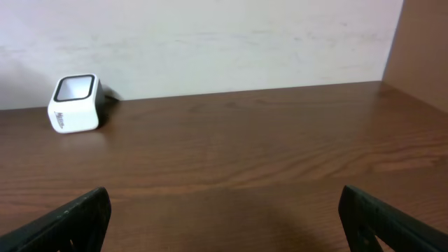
The point at (132,204) and the pale wall seen at (209,35): which is further from the camera? the pale wall seen at (209,35)
What is the depth value of the point at (363,87)? 0.604 m
Is the point at (98,95) less than 0.3 m out from the lens? Write 1 for yes and 0 for no. 0
Find the depth of the point at (374,229). 0.076 m
Say which is nearer to the lens: the point at (23,50) or the point at (343,82). the point at (23,50)
